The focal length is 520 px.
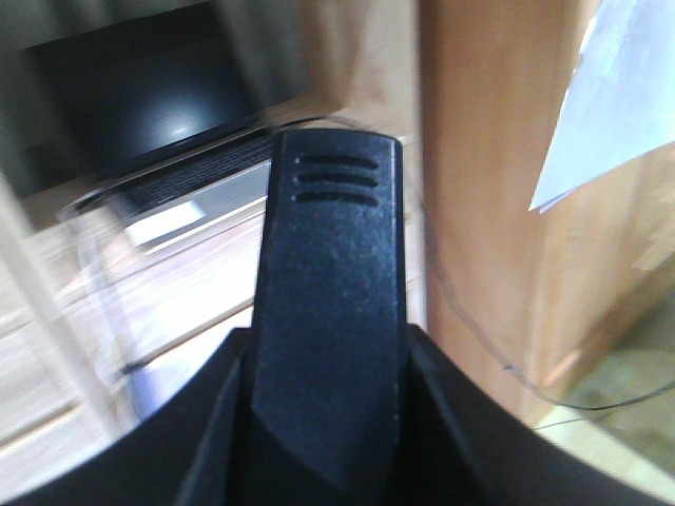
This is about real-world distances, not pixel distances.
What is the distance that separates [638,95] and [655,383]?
1.23m

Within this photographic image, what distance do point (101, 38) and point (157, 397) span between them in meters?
0.56

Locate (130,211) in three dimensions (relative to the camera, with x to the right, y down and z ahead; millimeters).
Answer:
(-272, -24, 733)

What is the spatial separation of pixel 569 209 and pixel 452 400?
2.926ft

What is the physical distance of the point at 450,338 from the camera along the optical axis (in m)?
1.25

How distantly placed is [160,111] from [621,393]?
4.145ft

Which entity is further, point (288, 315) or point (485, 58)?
point (485, 58)

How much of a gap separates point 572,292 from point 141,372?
0.82 metres

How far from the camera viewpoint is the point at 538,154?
0.82 metres

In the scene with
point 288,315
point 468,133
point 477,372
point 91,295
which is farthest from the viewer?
point 477,372

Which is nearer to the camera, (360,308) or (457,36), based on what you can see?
(360,308)

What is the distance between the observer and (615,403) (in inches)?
50.92

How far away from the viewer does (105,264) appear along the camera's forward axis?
2.156 feet

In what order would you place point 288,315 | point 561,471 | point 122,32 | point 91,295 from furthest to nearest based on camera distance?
point 122,32
point 91,295
point 288,315
point 561,471

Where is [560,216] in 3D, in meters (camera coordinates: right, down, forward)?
(0.393, -0.020, 0.874)

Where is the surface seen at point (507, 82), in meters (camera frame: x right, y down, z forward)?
(0.282, -0.225, 0.808)

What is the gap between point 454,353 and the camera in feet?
4.13

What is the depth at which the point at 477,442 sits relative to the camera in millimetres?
70

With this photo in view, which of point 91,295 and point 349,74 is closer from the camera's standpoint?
point 91,295

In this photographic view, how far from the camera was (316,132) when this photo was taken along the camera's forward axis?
12.2cm

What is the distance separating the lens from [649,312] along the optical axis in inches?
58.26

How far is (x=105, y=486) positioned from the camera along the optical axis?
0.201ft

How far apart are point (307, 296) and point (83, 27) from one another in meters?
0.92
